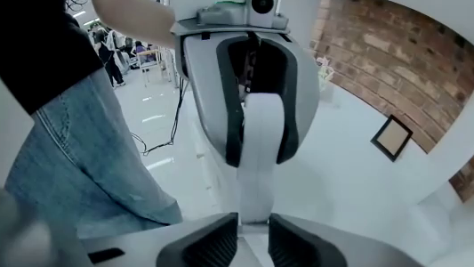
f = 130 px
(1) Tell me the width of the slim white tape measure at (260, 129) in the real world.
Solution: 2.3cm
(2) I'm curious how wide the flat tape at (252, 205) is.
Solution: 2.3cm
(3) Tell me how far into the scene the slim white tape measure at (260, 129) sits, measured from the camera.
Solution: 7.4cm
